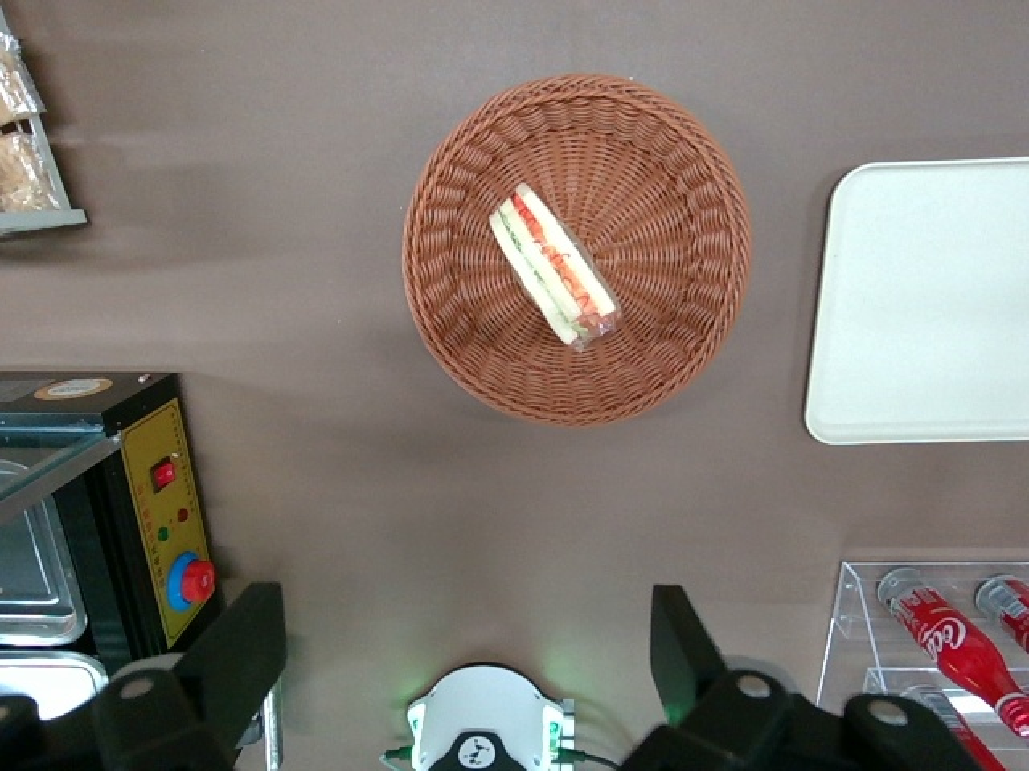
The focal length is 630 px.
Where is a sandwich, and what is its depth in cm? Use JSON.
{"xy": [552, 264], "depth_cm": 49.1}
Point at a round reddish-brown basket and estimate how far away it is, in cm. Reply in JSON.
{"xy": [467, 339], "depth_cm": 58.2}
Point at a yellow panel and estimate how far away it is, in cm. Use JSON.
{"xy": [145, 513], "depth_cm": 56.9}
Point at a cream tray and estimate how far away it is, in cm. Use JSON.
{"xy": [925, 305], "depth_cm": 58.3}
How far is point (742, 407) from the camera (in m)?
0.62
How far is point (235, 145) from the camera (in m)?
0.56
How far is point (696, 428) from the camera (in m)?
0.63
